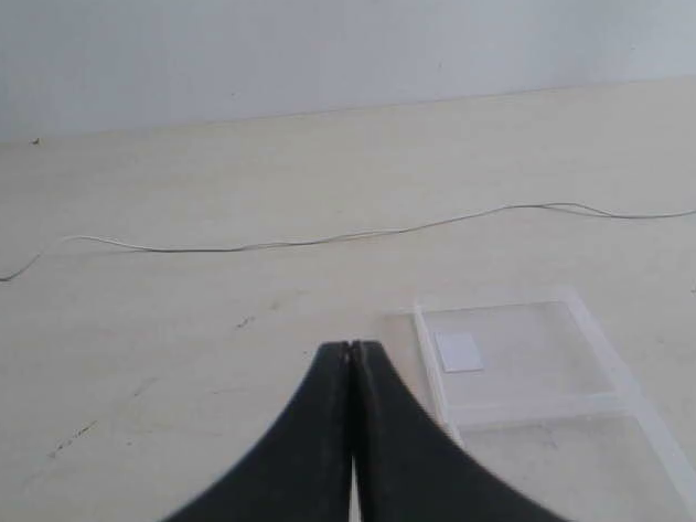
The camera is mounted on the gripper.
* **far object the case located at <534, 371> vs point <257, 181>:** Point <257, 181>
